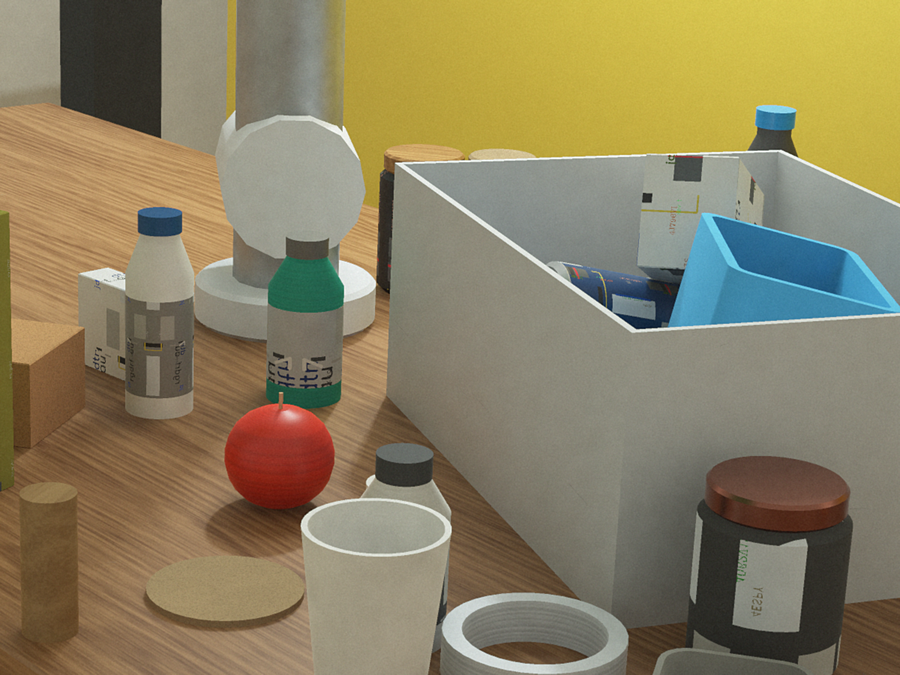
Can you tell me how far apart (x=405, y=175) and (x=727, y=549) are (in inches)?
18.16

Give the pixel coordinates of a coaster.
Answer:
(225, 591)

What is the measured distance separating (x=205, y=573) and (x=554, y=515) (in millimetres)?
202

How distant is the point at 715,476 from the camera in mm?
1075

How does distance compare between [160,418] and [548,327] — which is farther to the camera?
[160,418]

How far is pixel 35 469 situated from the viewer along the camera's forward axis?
52.13 inches

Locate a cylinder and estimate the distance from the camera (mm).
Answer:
(49,562), 1077 mm

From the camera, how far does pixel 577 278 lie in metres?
1.355

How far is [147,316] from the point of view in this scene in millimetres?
1402

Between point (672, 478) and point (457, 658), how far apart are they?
160mm

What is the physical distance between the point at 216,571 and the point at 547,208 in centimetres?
43.2

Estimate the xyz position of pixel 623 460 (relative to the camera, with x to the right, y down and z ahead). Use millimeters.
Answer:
(92, 65, 1106)

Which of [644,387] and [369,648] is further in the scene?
[644,387]

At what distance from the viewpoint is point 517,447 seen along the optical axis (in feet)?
4.104

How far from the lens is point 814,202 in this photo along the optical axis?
1491mm

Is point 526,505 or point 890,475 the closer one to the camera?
point 890,475

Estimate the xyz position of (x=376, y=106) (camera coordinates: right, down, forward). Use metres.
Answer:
(-0.085, -0.267, 2.412)

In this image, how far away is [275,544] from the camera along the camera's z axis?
122.8cm

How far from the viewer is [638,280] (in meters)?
1.383
